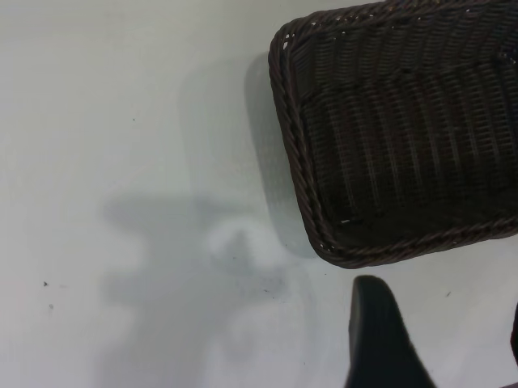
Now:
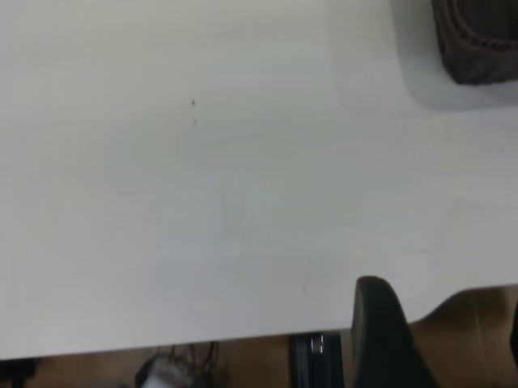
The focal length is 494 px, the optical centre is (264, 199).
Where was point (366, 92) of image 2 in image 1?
[235, 247]
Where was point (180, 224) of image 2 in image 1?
out of view
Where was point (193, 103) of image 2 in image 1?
[46, 284]
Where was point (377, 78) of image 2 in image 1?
[245, 229]
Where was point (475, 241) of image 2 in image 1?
out of view
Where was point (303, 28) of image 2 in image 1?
[160, 179]
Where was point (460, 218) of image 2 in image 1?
[335, 369]
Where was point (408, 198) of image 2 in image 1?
[286, 357]
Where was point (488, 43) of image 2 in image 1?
[350, 255]
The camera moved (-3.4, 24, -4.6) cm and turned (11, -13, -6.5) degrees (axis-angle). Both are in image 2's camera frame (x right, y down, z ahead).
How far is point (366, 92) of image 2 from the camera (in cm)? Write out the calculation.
Match in image 1: (235, 247)
Lens distortion: small
Without the rotation = (235, 247) rotated by (-11, 13, 6.5) degrees = (338, 350)
Disparity in y = 350 - 92 = 258 px
Pixels from centre = 350 - 199 = 151 px
Depth = (focal length × move down - pixels from centre × move ahead) / disparity = (494 × 24 - 151 × (-4.6)) / 258 = (11856 - (-694.6)) / 258 = 12550.6 / 258 = 48.6 cm
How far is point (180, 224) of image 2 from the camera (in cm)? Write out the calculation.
Match in image 1: out of view, so can't triangulate
Depth by eye ≈ 46.8 cm
